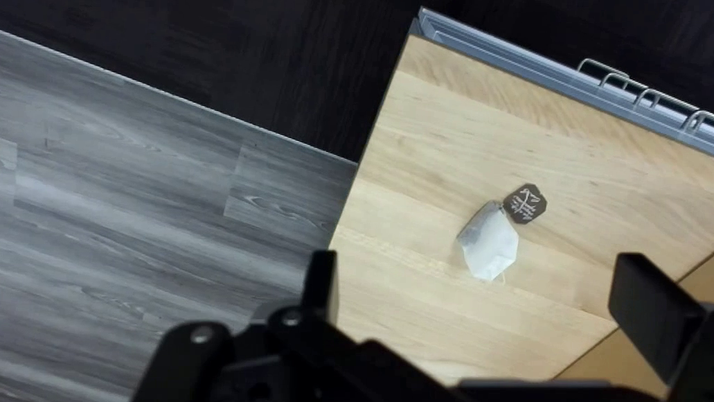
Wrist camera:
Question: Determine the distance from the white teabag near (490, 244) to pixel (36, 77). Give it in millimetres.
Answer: Close to 1302 mm.

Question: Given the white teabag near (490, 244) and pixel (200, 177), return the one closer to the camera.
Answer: The white teabag near (490, 244).

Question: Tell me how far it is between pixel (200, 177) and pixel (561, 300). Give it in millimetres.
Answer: About 1099 mm, straight-line.

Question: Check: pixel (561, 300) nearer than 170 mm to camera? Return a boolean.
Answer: false

